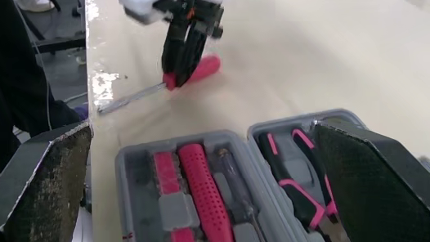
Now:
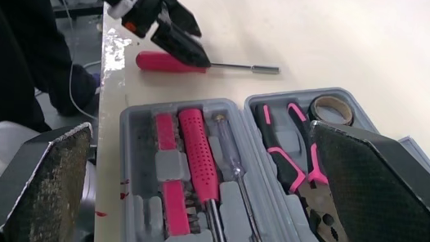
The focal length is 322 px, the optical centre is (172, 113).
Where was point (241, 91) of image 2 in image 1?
[242, 121]
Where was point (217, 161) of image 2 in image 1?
[227, 201]
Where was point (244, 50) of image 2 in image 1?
[237, 76]
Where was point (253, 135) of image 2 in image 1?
[262, 168]
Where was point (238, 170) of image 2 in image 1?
[251, 209]
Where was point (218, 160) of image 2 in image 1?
[227, 200]
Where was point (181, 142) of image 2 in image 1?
[184, 183]
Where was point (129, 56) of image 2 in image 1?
[117, 90]
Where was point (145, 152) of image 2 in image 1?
[146, 198]
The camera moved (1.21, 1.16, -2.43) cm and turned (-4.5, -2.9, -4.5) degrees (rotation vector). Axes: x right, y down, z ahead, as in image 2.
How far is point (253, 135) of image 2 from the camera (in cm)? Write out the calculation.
Same point in image 1: (262, 168)
Lens distortion: small
With the camera's turn undone = (262, 168) rotated by (4.5, 2.9, 4.5) degrees = (275, 150)
Parallax in x = 275 - 253 = 22 px
Pixels from centre = 275 - 172 = 103 px
Depth = (focal length × move right - pixels from centre × move ahead) / parallax = (322 × 1.21 - 103 × (-2.43)) / 22 = (389.62 - (-250.29)) / 22 = 639.91 / 22 = 29.1 cm
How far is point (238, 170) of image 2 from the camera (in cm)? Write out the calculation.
Same point in image 1: (251, 209)
Lens distortion: small
With the camera's turn undone = (251, 209) rotated by (4.5, 2.9, 4.5) degrees = (260, 190)
Parallax in x = 260 - 238 = 22 px
Pixels from centre = 260 - 172 = 88 px
Depth = (focal length × move right - pixels from centre × move ahead) / parallax = (322 × 1.21 - 88 × (-2.43)) / 22 = (389.62 - (-213.84)) / 22 = 603.46 / 22 = 27.4 cm
